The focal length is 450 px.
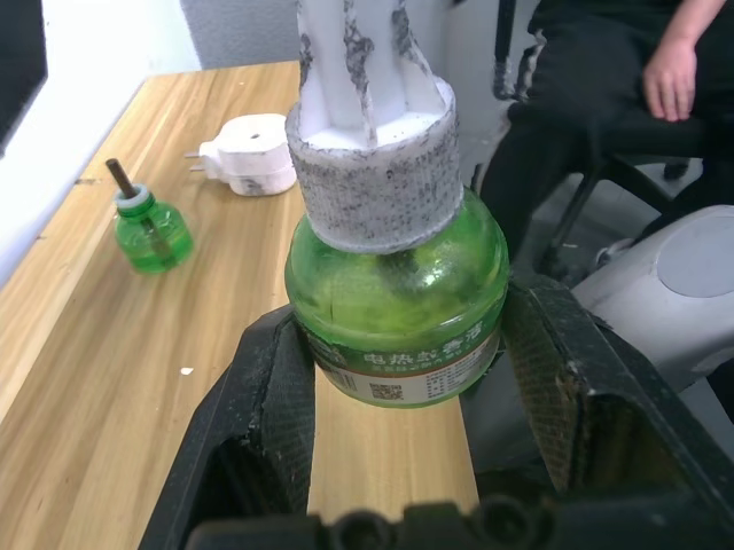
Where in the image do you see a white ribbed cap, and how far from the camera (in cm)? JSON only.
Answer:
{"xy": [369, 148], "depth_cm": 6.0}

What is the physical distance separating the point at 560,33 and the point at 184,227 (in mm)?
874

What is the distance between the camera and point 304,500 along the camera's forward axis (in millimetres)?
76

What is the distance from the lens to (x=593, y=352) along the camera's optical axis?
0.067m

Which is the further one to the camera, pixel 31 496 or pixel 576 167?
pixel 576 167

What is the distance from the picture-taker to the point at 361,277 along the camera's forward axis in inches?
2.84

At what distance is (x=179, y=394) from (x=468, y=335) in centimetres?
18.3

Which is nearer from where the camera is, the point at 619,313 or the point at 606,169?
the point at 619,313

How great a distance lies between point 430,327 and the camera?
0.074m

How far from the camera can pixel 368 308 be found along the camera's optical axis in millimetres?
74

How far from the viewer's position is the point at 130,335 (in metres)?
0.238

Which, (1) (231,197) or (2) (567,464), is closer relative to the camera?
(2) (567,464)

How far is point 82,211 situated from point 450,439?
28.5 centimetres

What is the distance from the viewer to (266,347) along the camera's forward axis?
77mm

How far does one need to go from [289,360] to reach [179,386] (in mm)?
164

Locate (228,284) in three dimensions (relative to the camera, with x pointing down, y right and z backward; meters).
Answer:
(0.006, -0.082, -0.261)

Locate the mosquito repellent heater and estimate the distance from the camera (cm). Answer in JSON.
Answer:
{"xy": [247, 155], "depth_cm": 29.9}

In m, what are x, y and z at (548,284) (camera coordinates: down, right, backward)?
(0.002, 0.033, -0.082)

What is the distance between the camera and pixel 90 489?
0.616ft
